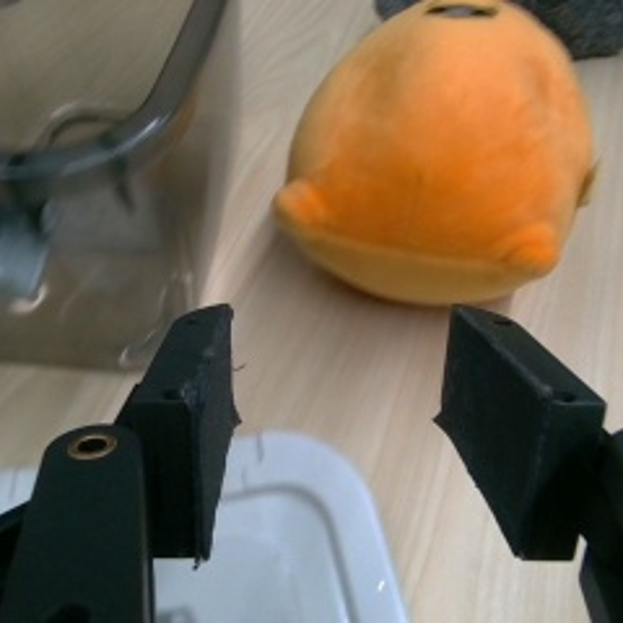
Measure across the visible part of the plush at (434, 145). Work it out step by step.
Physical span ≈ 11.5 cm
Edge pixels: (315, 93), (574, 207)
Apparent span = √((574 − 315)² + (207 − 93)²) = 283 px
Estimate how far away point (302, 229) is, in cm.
22.1
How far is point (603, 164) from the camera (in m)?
0.33
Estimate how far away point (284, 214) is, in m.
0.22
